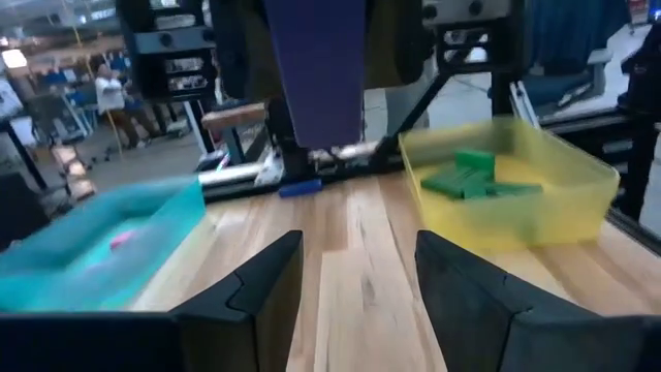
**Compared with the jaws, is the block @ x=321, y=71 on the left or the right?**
left

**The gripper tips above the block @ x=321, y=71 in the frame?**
no

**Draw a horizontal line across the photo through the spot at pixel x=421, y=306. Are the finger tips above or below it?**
above

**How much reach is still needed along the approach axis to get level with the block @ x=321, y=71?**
0.4 inches

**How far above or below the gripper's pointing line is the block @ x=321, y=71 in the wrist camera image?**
up 2.1 inches

